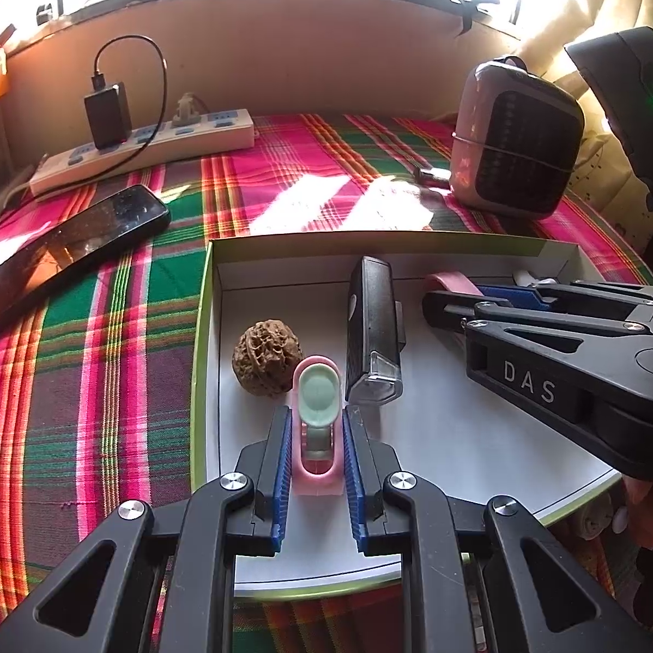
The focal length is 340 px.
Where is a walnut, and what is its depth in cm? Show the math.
Location: (267, 355)
Opposite edges: (252, 393), (281, 322)
Apparent size = √((281 − 252)² + (393 − 322)²) = 77 px
Physical size ≈ 3.0 cm
Distance = focal length × physical size / apparent size = 340 × 3.0 / 77 = 13.2 cm
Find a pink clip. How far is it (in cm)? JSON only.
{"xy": [313, 478], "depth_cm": 9.8}
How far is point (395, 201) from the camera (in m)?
0.243
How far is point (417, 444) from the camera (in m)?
0.130
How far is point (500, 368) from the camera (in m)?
0.088
